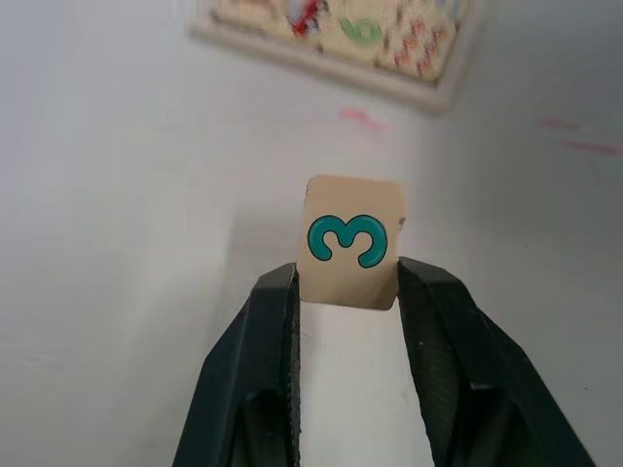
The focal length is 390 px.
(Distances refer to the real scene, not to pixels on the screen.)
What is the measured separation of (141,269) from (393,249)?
0.093 meters

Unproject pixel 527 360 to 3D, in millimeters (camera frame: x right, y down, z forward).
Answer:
(36, 22, 63)

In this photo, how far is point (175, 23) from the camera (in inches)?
7.16

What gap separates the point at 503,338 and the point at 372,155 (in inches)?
4.06

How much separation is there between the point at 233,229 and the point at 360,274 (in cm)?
6.4

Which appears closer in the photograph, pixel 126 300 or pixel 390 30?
pixel 126 300

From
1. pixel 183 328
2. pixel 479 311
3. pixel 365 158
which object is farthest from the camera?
pixel 365 158

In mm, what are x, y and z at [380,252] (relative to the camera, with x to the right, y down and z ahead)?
(17, 5, 98)

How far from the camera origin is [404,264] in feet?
0.307

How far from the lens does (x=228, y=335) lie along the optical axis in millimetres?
70

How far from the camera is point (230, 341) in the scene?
6.9 cm

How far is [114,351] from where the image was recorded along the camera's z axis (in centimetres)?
12.8

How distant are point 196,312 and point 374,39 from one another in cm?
14.2

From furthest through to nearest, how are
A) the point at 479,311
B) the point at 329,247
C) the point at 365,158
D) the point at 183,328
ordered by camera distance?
the point at 365,158, the point at 183,328, the point at 329,247, the point at 479,311

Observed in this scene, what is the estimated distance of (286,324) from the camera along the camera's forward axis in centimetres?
6.9

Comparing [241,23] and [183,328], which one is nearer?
[183,328]

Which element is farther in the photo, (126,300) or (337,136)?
(337,136)

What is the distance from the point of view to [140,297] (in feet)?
0.443

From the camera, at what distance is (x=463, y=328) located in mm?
67

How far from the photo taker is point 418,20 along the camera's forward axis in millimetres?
178

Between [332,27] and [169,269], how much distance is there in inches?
5.14

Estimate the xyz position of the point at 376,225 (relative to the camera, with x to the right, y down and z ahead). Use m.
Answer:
(0.016, -0.002, 0.099)

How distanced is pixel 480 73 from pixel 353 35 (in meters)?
0.060
